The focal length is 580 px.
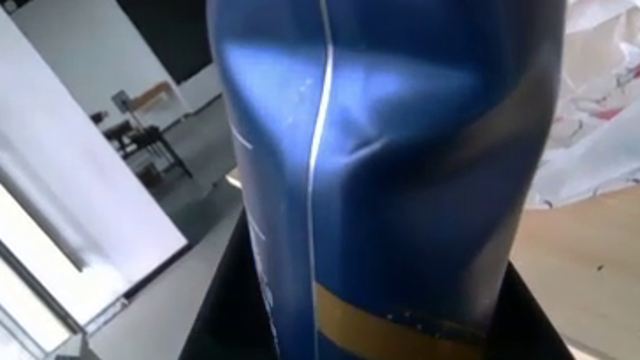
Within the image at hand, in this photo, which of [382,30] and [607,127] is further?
[607,127]

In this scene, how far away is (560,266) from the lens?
1.230 ft

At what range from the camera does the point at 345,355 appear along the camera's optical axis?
2.48 inches

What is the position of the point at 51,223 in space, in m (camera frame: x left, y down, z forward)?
(1.530, 0.256, 3.260)

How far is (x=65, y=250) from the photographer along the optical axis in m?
3.299

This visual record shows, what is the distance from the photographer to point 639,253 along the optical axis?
34.2 centimetres

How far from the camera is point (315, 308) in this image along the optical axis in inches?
2.39

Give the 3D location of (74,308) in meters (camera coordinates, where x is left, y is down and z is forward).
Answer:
(1.437, 0.755, 3.333)

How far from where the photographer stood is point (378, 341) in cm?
6.2

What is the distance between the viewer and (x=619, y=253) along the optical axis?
352 mm

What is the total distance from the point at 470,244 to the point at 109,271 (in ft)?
11.868

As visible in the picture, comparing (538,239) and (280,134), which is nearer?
(280,134)

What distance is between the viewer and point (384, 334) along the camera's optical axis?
0.061 m

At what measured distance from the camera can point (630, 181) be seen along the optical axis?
38.2 centimetres

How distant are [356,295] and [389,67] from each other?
0.024m

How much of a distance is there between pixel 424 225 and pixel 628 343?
0.975 ft

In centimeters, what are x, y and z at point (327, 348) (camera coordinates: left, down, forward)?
(-0.1, 1.9, 6.3)

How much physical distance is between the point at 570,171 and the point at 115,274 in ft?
11.047

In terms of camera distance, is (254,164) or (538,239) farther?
(538,239)

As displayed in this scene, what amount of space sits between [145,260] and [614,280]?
3407 mm

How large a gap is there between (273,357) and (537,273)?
1.128ft
